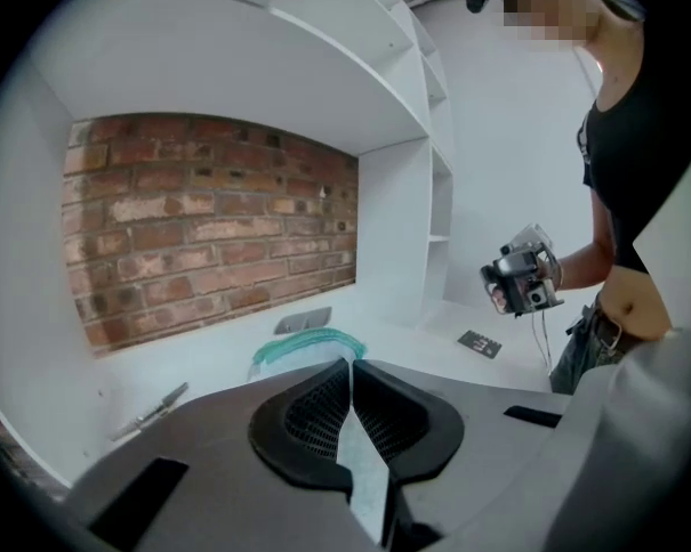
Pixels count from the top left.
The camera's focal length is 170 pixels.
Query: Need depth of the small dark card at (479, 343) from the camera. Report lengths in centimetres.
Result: 35.7 centimetres or so.
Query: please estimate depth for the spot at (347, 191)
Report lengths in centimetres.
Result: I'd say 60.0 centimetres.
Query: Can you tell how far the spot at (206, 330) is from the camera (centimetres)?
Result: 28.0 centimetres or so.
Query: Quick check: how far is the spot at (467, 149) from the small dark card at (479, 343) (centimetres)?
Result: Roughly 83.0 centimetres.
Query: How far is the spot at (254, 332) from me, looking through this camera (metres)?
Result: Estimated at 0.336 metres.
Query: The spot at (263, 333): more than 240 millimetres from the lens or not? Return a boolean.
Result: True
